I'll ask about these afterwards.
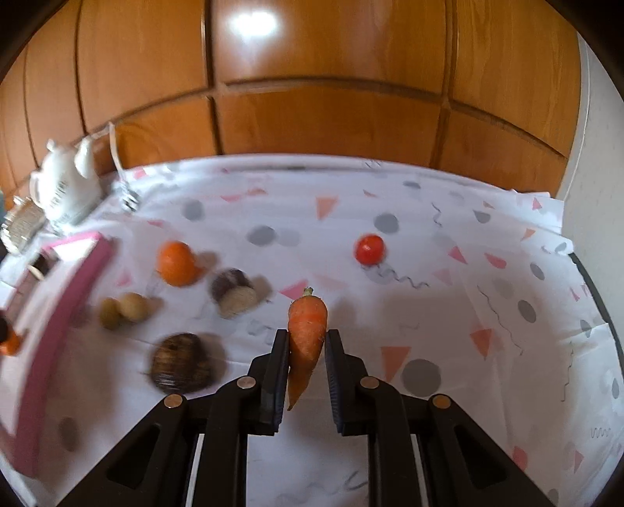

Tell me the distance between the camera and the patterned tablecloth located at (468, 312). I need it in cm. The camera is 18 cm from the patterned tablecloth located at (468, 312).
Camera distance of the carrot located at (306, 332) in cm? 11 cm, roughly.
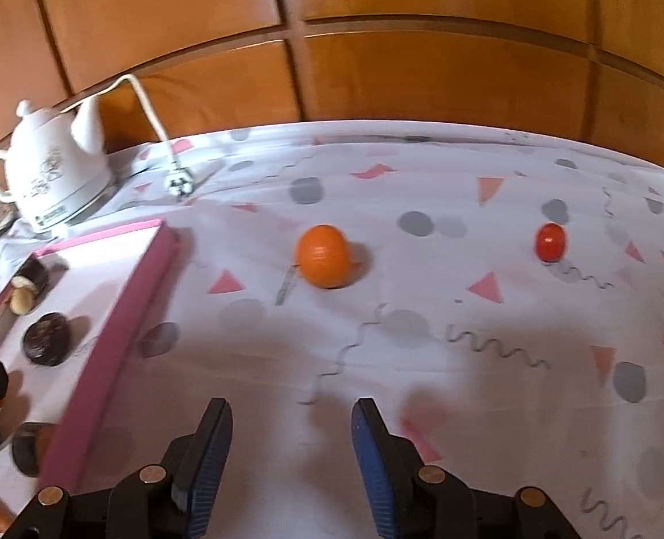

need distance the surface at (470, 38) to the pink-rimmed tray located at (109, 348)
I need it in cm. It comes to 47 cm.
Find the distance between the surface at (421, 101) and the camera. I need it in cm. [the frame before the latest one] I'd estimate 28 cm.
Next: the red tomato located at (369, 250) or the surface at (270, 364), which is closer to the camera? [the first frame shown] The nearer one is the surface at (270, 364).
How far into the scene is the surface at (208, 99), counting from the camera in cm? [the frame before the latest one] It's 31 cm away.
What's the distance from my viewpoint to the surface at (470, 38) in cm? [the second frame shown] It's roughly 34 cm from the lens.
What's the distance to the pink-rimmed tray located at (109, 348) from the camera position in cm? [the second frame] 18 cm or so.
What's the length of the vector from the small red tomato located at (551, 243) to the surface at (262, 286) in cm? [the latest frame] Straight line: 22 cm.
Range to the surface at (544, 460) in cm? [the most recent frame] Maybe 13 cm.
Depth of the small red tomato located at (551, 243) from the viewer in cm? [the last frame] 24 cm.
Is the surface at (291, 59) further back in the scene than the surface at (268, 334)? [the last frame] yes
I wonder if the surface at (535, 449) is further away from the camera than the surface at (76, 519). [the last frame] yes
